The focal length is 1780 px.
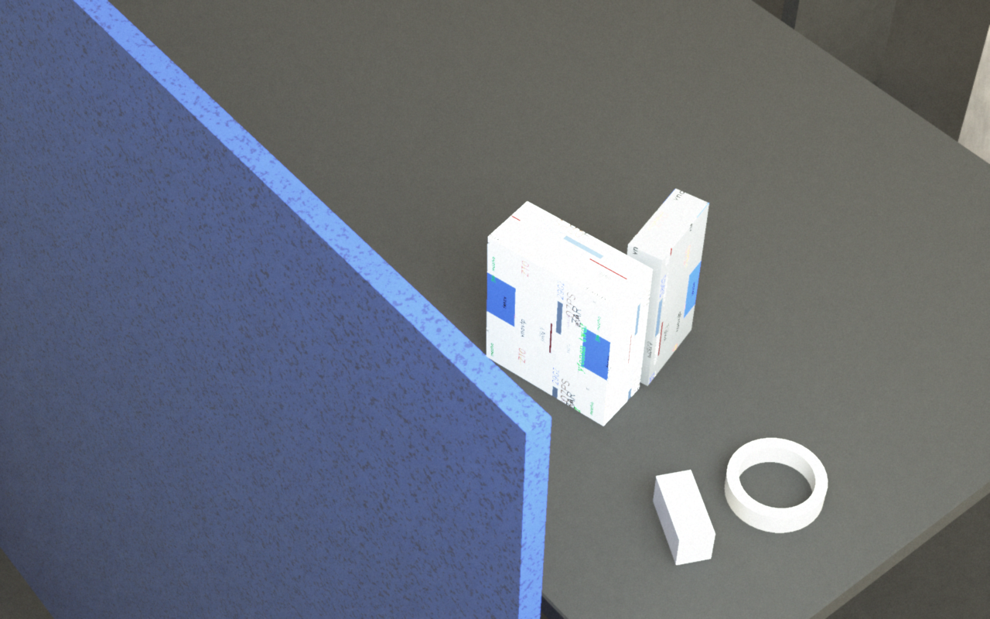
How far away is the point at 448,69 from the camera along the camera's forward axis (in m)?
2.195

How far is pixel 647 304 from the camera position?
1.752m

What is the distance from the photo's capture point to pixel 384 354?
3.905 ft

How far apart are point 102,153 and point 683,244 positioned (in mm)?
585

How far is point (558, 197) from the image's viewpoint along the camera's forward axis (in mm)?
2042

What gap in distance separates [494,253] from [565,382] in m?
0.159

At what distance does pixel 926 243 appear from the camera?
1.999 metres

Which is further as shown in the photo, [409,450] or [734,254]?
[734,254]

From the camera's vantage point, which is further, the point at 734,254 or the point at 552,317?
the point at 734,254

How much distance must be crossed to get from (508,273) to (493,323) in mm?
87

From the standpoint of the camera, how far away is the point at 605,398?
178.1 cm

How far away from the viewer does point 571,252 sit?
172.9 centimetres

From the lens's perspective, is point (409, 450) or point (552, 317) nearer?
point (409, 450)

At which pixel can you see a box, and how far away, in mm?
[683,517], 1686 mm

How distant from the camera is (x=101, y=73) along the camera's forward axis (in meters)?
1.379

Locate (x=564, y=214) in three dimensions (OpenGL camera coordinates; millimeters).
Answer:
(79, 108, -2023)

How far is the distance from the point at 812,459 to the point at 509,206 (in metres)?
0.484

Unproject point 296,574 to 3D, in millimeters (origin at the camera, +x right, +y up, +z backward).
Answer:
(-178, -238, -1594)
